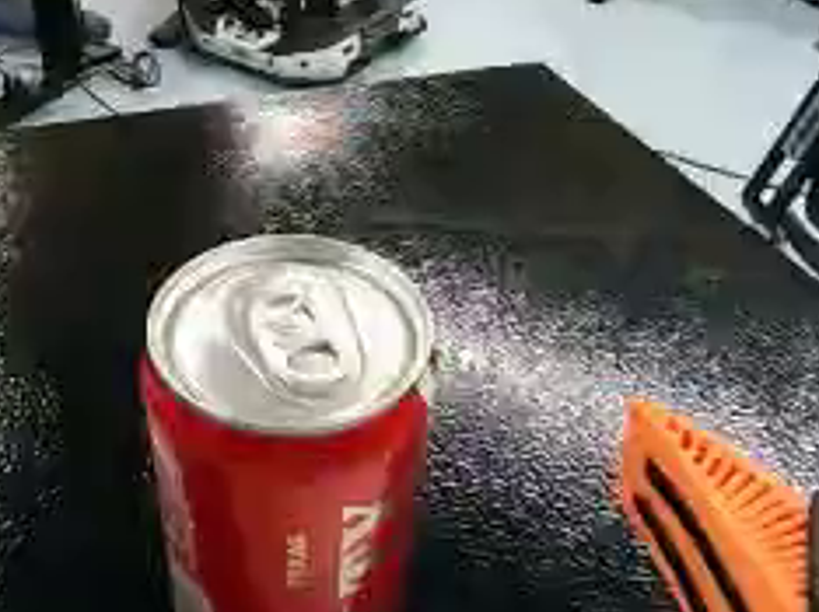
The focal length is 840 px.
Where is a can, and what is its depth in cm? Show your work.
Position in the image: (285, 365)
Edges: (155, 475), (418, 475)
Size in pixels = 418 - 155 = 263 px
Physical size ~ 5.1 cm
Depth = focal length * physical size / size in pixels = 840 * 5.1 / 263 = 16.3 cm
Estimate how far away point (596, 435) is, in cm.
26.9
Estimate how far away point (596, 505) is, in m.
0.25
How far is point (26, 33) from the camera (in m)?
2.49
